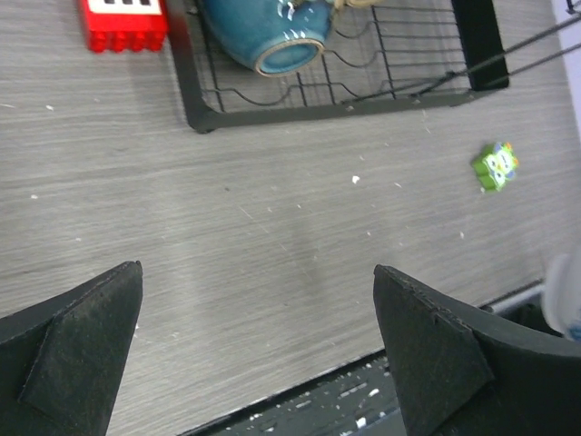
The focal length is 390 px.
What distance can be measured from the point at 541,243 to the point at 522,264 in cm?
6.1

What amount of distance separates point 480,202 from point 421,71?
0.195 m

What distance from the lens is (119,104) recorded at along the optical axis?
0.327 metres

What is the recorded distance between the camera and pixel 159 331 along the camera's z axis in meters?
0.326

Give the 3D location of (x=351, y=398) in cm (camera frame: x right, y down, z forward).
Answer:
(6.4, 19.1, 41.7)

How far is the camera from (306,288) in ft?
1.324

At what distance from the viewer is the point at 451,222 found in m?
0.524

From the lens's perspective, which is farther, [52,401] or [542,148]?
[542,148]

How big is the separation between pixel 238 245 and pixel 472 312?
0.290 meters

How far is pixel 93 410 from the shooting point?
0.102 metres

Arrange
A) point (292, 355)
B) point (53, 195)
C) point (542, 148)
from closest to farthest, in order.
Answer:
point (53, 195), point (292, 355), point (542, 148)

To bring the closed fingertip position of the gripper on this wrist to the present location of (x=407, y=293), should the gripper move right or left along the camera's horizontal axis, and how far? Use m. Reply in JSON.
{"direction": "right", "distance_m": 0.047}

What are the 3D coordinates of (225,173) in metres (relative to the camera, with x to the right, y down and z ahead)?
(-0.062, -0.042, 0.370)

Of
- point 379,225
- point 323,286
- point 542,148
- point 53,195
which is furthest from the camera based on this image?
point 542,148

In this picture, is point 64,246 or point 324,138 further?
point 324,138

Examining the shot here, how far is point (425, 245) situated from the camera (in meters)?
0.496

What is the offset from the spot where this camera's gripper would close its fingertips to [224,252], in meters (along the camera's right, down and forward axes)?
(-0.049, 0.014, 0.214)

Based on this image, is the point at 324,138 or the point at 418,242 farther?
the point at 418,242

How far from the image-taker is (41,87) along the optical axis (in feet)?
0.975

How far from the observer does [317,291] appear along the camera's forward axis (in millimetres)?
410

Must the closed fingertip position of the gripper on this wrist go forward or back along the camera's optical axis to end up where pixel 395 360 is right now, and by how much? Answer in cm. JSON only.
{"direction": "back", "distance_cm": 2.3}

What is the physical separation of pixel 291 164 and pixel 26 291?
26.2 centimetres

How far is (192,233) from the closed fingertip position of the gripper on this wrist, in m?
0.214

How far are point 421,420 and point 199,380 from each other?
0.275 metres

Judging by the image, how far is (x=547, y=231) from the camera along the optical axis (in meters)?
0.634

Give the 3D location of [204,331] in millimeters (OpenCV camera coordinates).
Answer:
(-77, 102, 346)

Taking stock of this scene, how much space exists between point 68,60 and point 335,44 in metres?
0.283
